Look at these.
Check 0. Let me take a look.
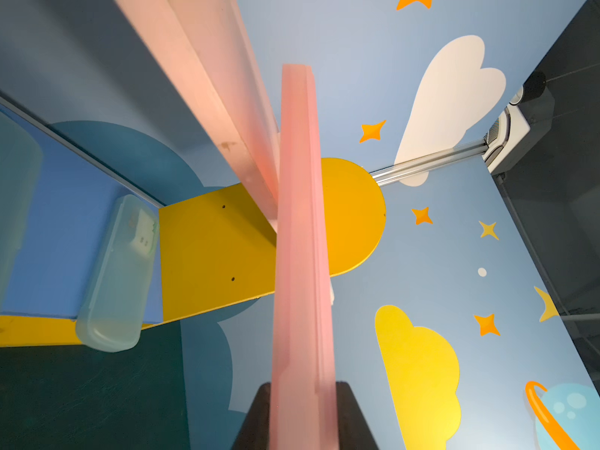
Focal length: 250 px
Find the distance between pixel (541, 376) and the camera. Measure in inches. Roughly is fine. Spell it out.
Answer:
Twenty-one inches
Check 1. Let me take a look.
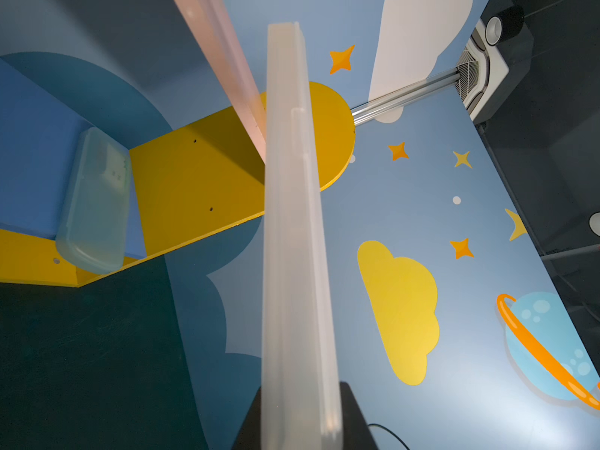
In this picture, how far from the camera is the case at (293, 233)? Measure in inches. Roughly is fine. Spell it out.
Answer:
Three inches
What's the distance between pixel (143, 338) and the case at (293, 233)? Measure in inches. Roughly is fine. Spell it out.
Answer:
Twenty-four inches
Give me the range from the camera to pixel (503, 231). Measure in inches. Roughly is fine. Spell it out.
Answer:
Twenty-five inches
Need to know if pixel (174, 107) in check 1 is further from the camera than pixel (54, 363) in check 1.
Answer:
Yes
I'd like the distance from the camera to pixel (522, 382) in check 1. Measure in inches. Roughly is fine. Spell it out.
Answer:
Twenty-two inches
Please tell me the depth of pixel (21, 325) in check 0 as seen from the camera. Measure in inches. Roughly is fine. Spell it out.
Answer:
Fourteen inches
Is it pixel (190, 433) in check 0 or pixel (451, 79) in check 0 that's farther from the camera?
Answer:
Pixel (190, 433) in check 0
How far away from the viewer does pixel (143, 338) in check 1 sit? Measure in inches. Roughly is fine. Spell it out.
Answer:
Twenty-one inches
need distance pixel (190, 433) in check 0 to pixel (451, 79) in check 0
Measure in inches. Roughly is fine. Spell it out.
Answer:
Thirty-seven inches
